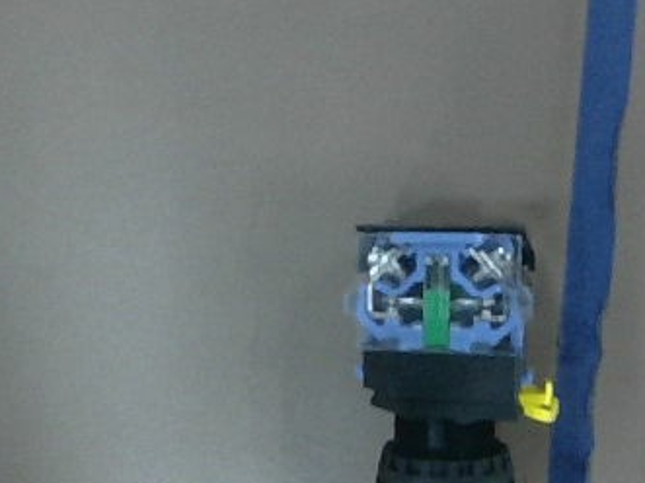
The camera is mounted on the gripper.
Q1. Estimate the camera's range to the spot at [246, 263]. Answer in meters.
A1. 0.215 m.

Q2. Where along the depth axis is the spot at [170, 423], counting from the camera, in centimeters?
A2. 22.3 cm.

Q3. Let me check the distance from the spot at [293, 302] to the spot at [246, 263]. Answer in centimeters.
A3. 1.4 cm.

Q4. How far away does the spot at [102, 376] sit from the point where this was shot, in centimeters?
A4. 22.6 cm.

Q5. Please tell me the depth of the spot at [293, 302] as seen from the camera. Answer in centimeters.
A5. 21.3 cm.

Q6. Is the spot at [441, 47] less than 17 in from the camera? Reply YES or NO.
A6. YES.

